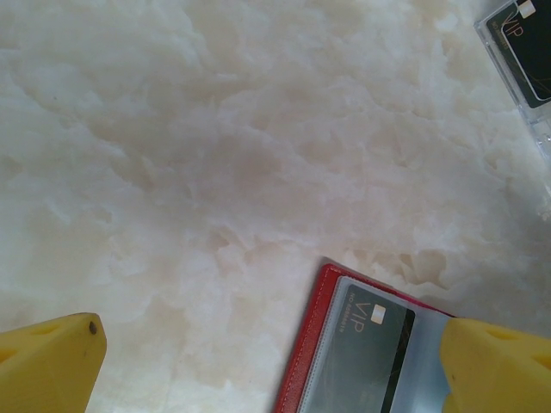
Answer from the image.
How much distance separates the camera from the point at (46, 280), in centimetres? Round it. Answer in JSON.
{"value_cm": 18}
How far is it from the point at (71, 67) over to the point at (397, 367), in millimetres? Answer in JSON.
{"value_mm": 274}
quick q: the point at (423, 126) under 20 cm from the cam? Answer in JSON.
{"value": false}
